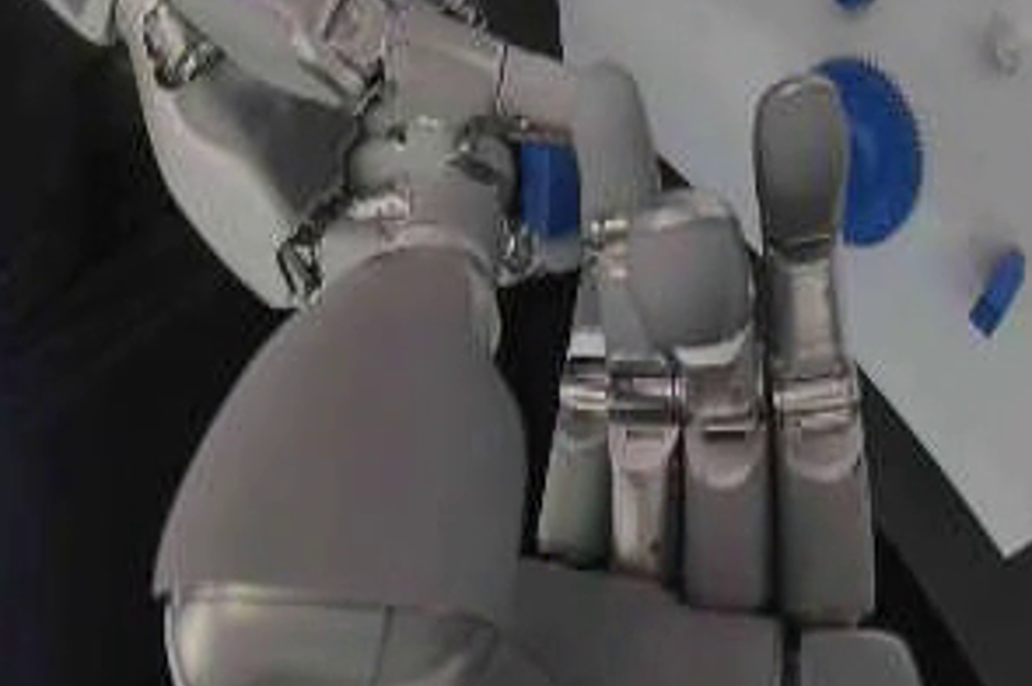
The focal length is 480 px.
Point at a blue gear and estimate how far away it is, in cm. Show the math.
Position in the image: (886, 169)
Endpoints: (864, 61), (889, 234)
Size in pixels = √((889 − 864)² + (234 − 61)²) = 175 px
Physical size ≈ 5.1 cm
Depth = focal length × physical size ÷ size in pixels = 480 × 5.1 ÷ 175 = 14.0 cm
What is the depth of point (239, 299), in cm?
90.2
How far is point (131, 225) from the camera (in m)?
1.123
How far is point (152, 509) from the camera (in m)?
0.656
